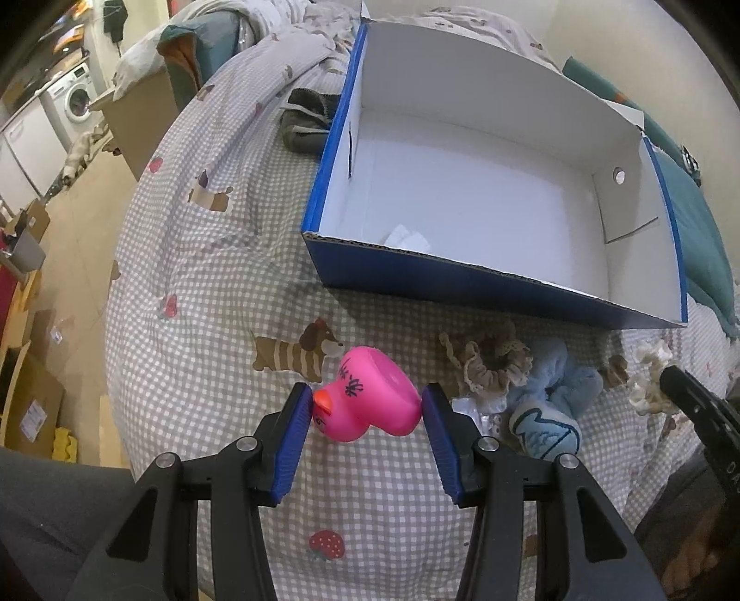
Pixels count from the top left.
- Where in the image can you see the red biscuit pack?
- This image doesn't seem to have a red biscuit pack in it.
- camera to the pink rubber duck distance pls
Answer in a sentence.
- It's roughly 106 mm from the lens.
